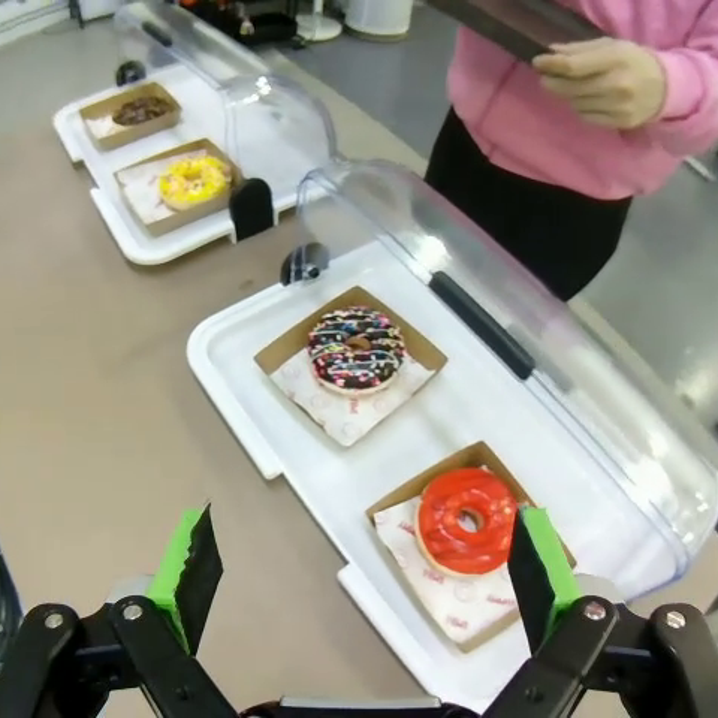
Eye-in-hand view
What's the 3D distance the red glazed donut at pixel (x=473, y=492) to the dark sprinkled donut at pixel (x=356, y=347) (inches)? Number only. 7.0
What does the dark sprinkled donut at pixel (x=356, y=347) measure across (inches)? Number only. 3.6
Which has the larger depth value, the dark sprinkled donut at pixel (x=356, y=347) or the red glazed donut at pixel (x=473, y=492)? dark sprinkled donut
